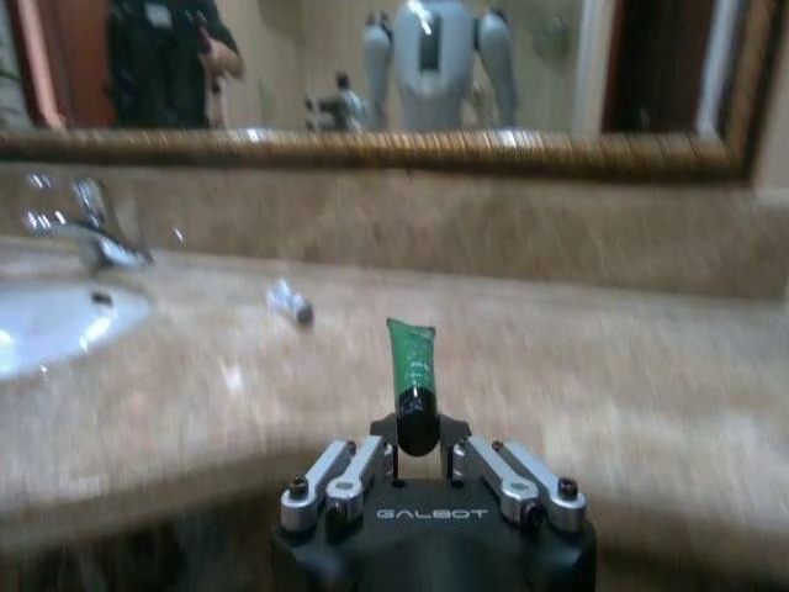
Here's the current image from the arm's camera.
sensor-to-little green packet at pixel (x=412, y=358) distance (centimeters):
23.5
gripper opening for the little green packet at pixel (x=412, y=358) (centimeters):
2.2
